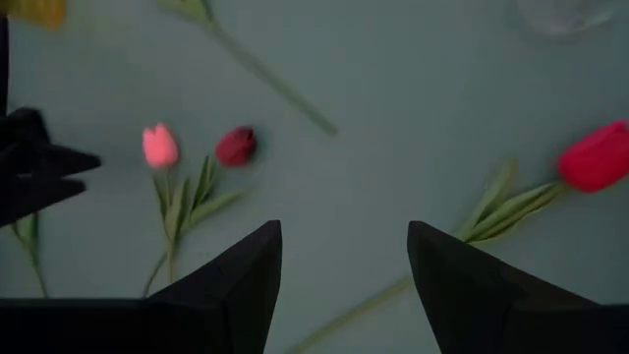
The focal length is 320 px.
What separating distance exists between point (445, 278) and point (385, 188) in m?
0.19

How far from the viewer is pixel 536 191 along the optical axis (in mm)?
220

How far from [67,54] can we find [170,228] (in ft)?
1.07

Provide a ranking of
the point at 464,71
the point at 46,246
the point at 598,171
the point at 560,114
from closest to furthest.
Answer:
the point at 598,171 < the point at 560,114 < the point at 464,71 < the point at 46,246

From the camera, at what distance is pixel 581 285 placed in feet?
0.69

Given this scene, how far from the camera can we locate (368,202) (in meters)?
0.28

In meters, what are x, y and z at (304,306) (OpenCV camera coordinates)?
(-0.013, 0.122, 0.306)

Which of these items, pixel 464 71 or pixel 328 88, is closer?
pixel 464 71

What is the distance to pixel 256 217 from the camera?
0.33 metres

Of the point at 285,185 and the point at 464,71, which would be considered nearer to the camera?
the point at 464,71

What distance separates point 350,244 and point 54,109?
0.50 metres

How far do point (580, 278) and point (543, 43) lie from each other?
6.37 inches

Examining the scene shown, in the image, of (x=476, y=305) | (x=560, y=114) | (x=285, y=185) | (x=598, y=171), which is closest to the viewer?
(x=476, y=305)

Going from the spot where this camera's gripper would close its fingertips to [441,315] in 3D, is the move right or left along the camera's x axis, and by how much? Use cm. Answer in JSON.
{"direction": "right", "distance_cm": 2.2}

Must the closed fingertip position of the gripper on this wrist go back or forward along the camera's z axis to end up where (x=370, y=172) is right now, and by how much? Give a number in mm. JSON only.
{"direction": "forward", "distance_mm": 166}

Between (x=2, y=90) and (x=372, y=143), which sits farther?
(x=2, y=90)

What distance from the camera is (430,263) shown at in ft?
0.29

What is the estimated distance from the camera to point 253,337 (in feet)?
0.25

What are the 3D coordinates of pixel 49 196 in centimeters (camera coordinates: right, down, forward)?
(-23.9, 1.5, 28.3)

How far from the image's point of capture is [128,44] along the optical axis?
0.41m

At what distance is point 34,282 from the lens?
0.52m

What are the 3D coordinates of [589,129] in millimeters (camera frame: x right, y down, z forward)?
(180, -33, 210)

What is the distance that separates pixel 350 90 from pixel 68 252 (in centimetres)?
48.8

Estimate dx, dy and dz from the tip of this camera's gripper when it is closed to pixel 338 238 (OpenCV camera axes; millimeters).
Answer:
(9, 35, 180)

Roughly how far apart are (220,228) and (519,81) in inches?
11.97

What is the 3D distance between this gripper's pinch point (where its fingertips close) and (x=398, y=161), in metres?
0.17

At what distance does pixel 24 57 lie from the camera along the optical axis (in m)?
0.52
